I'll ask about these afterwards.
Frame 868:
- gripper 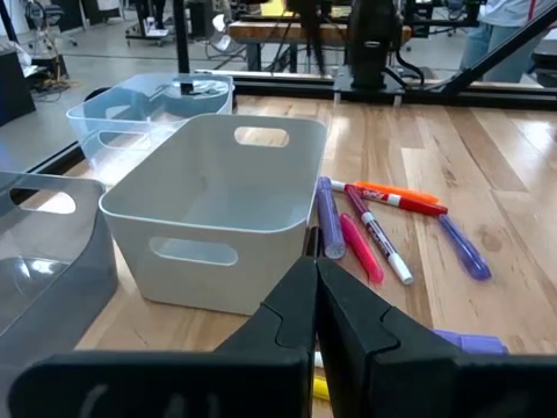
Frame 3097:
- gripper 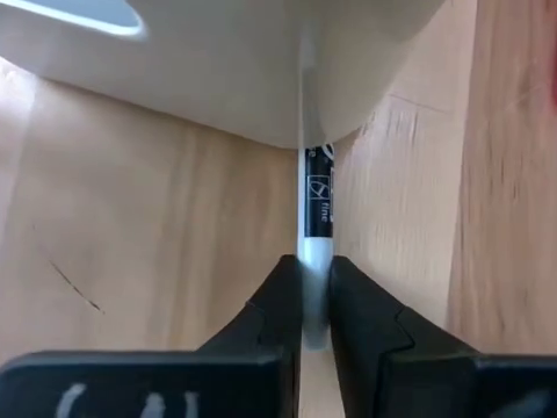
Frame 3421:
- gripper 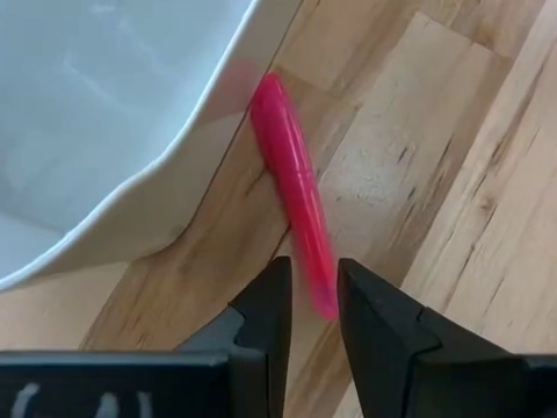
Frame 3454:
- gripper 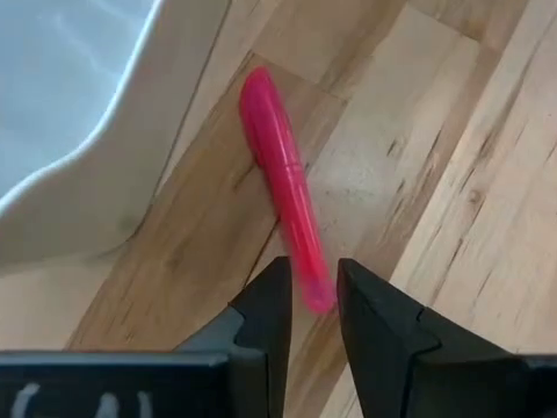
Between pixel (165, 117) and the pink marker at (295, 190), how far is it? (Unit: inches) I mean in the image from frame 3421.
2.2 inches
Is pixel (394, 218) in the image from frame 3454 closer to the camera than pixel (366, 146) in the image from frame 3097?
no
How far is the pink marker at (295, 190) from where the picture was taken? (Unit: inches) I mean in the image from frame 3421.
5.2 inches
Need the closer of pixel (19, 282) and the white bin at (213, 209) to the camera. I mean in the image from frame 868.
pixel (19, 282)
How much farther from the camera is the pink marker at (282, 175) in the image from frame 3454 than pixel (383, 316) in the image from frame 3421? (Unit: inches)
2.4 inches
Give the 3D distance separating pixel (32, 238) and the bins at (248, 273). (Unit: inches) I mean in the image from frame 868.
8.2 inches
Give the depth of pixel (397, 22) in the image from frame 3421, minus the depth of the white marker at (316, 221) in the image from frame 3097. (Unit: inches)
2.1 inches
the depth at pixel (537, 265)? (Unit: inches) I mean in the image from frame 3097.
4.4 inches
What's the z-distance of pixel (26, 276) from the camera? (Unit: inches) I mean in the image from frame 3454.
5.2 inches
